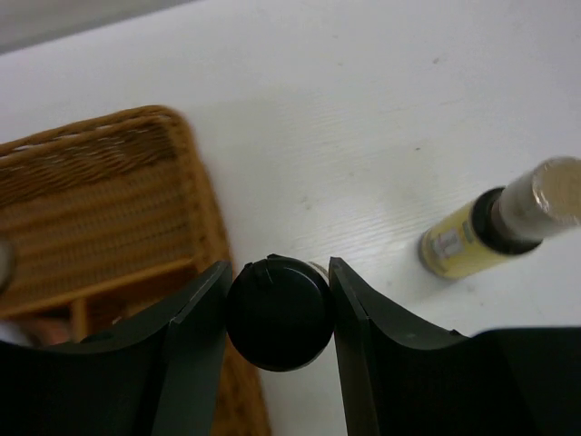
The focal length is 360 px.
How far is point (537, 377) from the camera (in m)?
0.03
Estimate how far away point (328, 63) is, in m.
0.34
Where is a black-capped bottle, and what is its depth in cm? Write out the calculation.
Pixel: (279, 318)
Opposite edges: (280, 255), (280, 371)
Span in the image = 371 - 255 = 116 px
Real span ≈ 3.8 cm
Distance = focal length * real span / span in the image = 360 * 3.8 / 116 = 11.8 cm
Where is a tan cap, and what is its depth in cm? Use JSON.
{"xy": [547, 195], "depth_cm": 13.7}
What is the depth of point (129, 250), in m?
0.30
